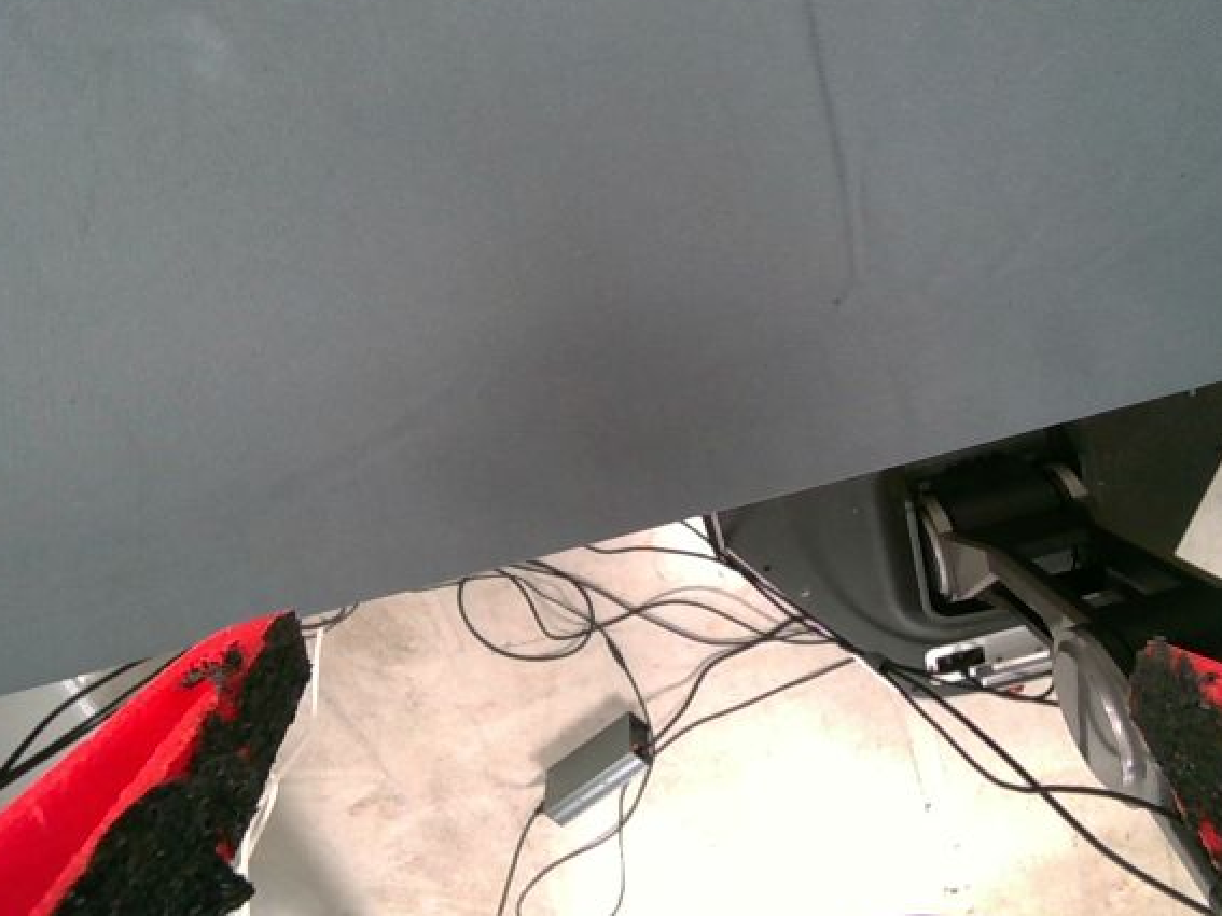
> the small grey box at <602, 764> broader than 0.07 meters
Return a boolean.
True
> Say the depth of the small grey box at <602, 764>.
1.61 meters
> Give me the longest visible dimension of the small grey box at <602, 764>.
0.26 meters
